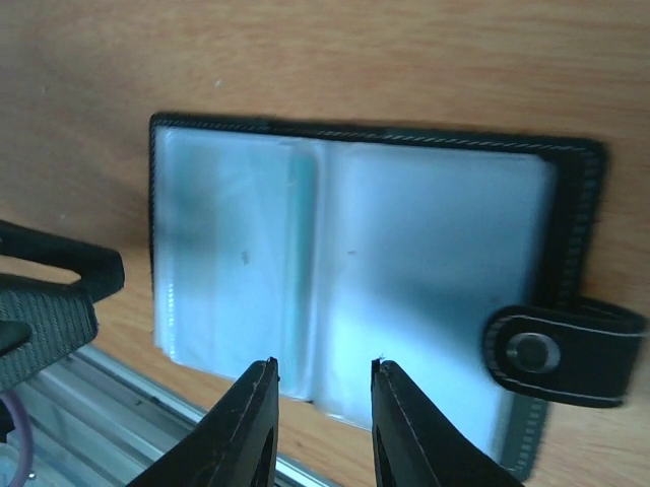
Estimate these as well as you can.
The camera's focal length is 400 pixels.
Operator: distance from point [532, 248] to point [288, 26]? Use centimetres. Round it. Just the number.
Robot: 10
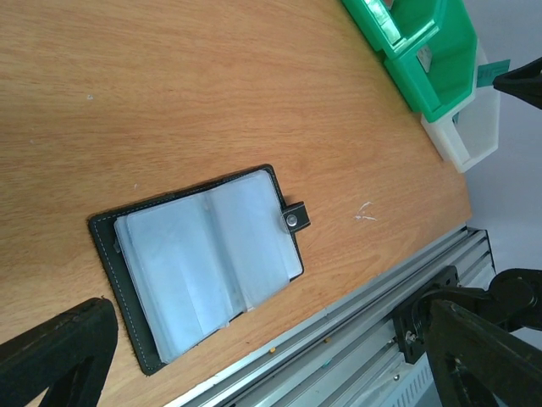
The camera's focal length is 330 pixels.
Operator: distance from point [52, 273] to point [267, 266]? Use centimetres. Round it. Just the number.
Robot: 14
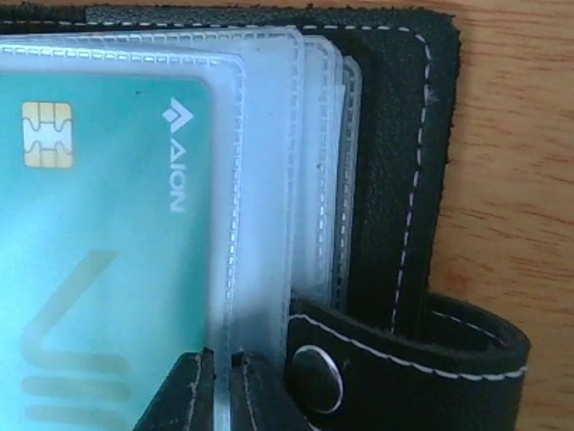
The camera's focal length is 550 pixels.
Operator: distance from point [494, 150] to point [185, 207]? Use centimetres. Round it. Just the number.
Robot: 5
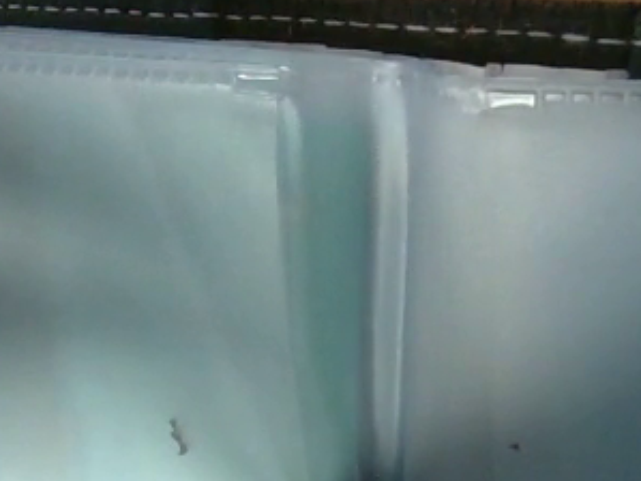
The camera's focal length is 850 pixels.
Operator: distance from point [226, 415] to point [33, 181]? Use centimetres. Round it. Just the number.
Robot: 3
